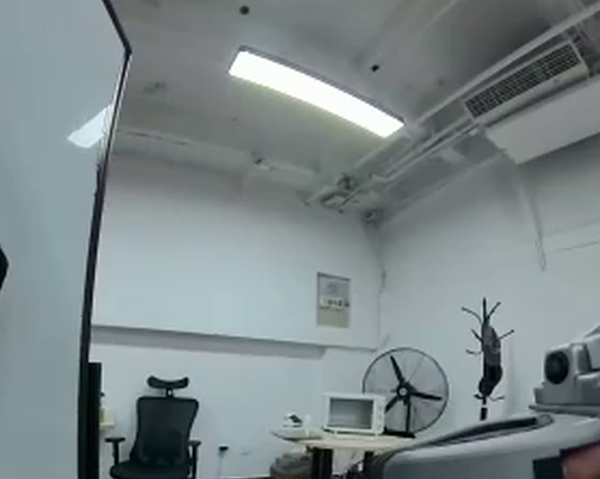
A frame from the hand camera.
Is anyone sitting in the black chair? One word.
No
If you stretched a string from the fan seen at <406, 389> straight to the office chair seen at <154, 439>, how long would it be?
2.28m
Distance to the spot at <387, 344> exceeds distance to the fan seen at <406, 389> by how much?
0.75m
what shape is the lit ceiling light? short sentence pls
It's a long, thin rectangle that looks slightly curved in the image.
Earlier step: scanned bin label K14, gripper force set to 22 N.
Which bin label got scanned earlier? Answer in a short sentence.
The scanned bin label was K14.
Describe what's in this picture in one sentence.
A white-walled room with a lit ceiling light, a black office chair, a small table with a microwave-like white box on it, a big round fan, a coat rack, and some grey and white equipment at the lower right.
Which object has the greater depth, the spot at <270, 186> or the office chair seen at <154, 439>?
the spot at <270, 186>
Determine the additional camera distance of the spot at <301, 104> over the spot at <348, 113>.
0.55m
